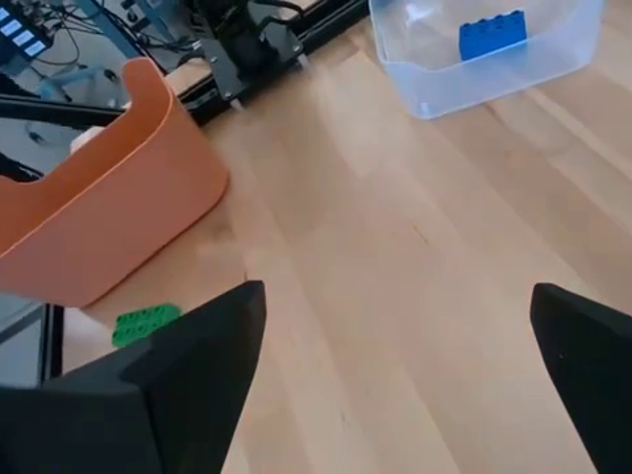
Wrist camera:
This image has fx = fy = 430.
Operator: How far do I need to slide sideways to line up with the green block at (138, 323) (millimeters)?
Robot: left: 219 millimeters
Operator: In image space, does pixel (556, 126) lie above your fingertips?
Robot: yes
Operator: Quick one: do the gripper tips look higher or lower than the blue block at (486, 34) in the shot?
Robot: lower
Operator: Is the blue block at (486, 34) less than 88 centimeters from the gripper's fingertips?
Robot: yes
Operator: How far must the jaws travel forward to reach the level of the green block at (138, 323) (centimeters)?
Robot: 25.6 centimeters
